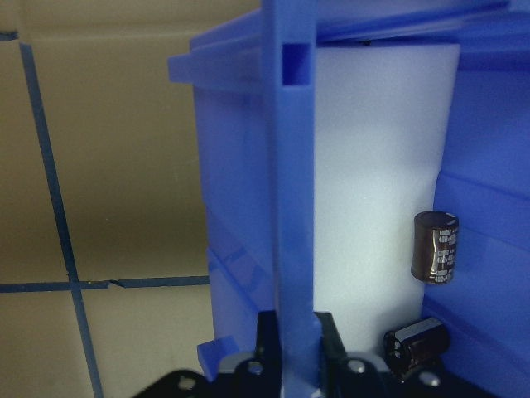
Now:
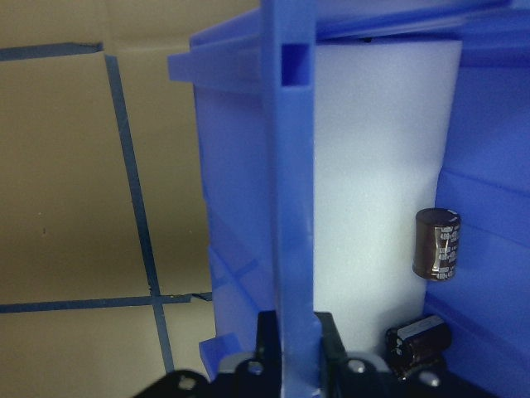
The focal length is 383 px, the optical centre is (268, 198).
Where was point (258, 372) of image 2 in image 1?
on the gripper
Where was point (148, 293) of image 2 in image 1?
[66, 279]
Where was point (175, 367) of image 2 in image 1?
[95, 353]
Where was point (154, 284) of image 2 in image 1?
[72, 270]
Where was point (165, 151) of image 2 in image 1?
[80, 139]
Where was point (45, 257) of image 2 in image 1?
out of view
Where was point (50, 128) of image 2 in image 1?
out of view
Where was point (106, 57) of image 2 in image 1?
[21, 45]
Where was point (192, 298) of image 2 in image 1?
[110, 285]
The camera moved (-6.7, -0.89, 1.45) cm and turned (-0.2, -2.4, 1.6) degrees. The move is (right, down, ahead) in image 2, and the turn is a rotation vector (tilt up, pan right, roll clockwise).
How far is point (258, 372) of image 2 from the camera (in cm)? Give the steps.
In image 1: it moves with the camera, so can't triangulate
Depth ≈ 11.2 cm
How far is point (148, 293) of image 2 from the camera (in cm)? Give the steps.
In image 1: (66, 279)
Lens distortion: small
Corrected for the turn = (66, 279) rotated by (0.2, 2.4, -1.6) degrees = (88, 281)
Shift in x = 88 - 148 = -60 px
Pixels from centre = 88 - 268 = -180 px
Depth = (focal length * move right - pixels from centre * move ahead) / shift = (383 * (-6.7) - (-180) * 1.45) / (-60) = (-2566.1 - (-261)) / (-60) = -2305.1 / (-60) = 38.4 cm
